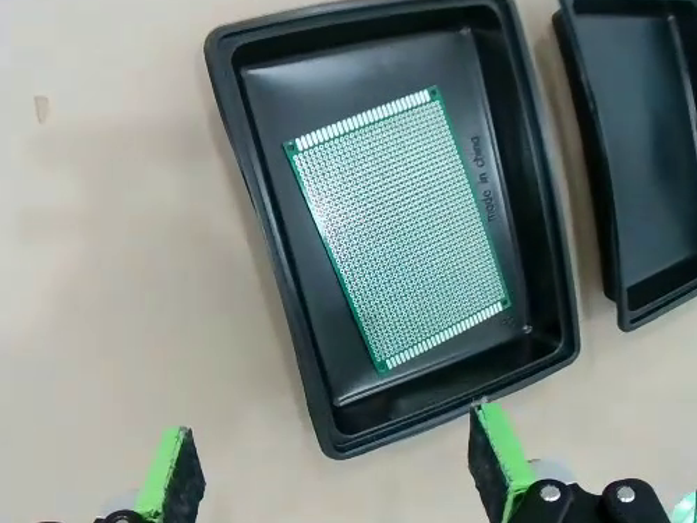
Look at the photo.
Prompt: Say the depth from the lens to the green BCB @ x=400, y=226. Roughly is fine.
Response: In this image, the depth of the green BCB @ x=400, y=226 is roughly 24 cm.

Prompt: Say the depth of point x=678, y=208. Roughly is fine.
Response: In this image, the depth of point x=678, y=208 is roughly 28 cm.

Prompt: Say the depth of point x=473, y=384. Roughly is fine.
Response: In this image, the depth of point x=473, y=384 is roughly 23 cm.

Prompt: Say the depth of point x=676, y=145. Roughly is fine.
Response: In this image, the depth of point x=676, y=145 is roughly 28 cm.

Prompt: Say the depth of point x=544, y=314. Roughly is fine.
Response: In this image, the depth of point x=544, y=314 is roughly 25 cm.

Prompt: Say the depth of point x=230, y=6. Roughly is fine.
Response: In this image, the depth of point x=230, y=6 is roughly 20 cm.

